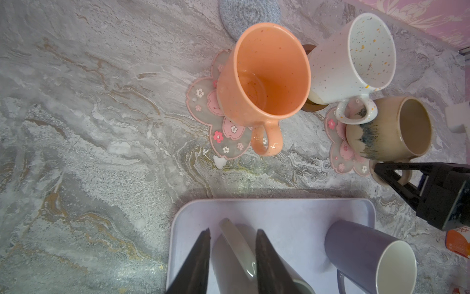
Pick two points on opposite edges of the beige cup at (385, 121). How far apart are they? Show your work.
Physical size ≈ 9.7 cm
Edge pixels: (380, 98), (396, 161)
Size in the image = sqrt((396 - 380)^2 + (161 - 98)^2) = 65 px
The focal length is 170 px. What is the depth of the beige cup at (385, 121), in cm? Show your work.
Depth = focal length * physical size / size in the image = 170 * 9.7 / 65 = 25.4 cm
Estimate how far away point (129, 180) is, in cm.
20.7
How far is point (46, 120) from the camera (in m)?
0.18
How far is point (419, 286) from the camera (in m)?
0.39
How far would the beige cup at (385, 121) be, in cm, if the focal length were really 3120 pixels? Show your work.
Depth = focal length * physical size / size in the image = 3120 * 9.7 / 65 = 465.6 cm
